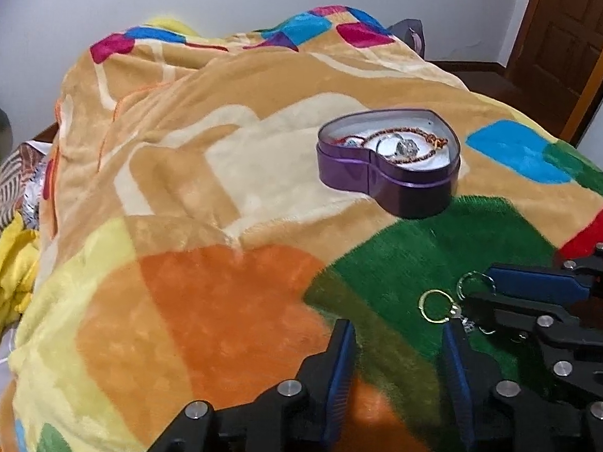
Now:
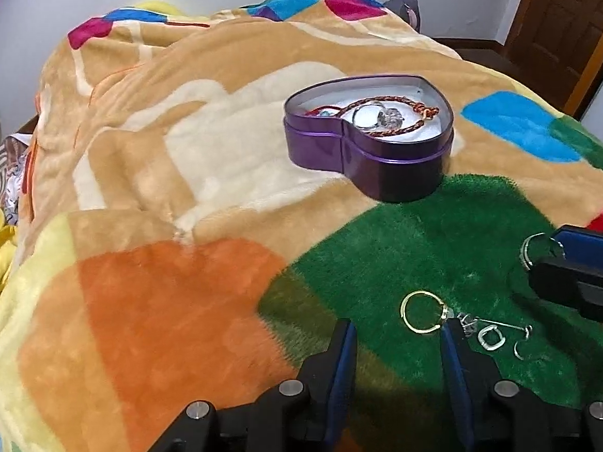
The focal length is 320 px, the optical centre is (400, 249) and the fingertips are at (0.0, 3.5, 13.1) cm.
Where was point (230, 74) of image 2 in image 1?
[260, 101]
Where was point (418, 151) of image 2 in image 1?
[431, 176]
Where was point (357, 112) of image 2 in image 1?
[380, 143]
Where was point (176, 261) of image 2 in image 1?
[230, 261]
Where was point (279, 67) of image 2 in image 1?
[305, 97]
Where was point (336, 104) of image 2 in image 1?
[359, 134]
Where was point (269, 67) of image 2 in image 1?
[296, 96]
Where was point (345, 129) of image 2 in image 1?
[372, 158]
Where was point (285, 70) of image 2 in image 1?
[310, 100]
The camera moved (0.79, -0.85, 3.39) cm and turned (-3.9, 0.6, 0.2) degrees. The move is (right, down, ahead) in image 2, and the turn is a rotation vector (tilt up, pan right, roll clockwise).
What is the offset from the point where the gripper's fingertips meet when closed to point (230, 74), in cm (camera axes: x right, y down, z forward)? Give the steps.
Same point in image 1: (260, 101)
Lens distortion: too large to triangulate
Depth ≈ 20.8 cm
Right of the camera ≈ -14.1 cm
Down from the camera ≈ -14.6 cm
Offset = (right, down, depth) - fingertips = (-14.1, -14.6, 20.8) - (0.0, 3.5, 13.1) = (-14.1, -18.1, 7.7) cm
Would the fingertips close on that exact spot? no
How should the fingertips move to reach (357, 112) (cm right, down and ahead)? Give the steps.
Same point in image 1: (380, 143)
Lens distortion: too large to triangulate
Depth ≈ 18.1 cm
Right of the camera ≈ -2.6 cm
Down from the camera ≈ -8.3 cm
Offset = (right, down, depth) - fingertips = (-2.6, -8.3, 18.1) - (0.0, 3.5, 13.1) = (-2.6, -11.8, 5.0) cm
Would the fingertips close on that exact spot? no
